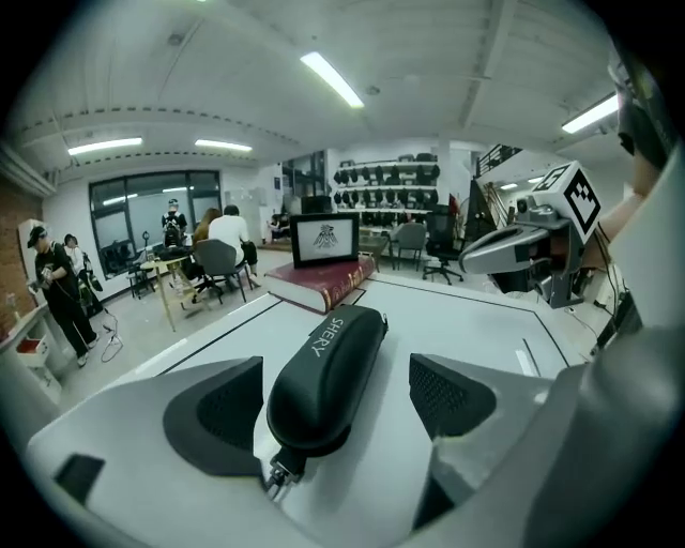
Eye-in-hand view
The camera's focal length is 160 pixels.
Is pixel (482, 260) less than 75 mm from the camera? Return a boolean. False
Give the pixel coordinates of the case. (326, 375)
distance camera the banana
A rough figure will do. I can't answer that: there isn't a banana in the photo.
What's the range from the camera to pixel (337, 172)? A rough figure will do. 2917 mm.
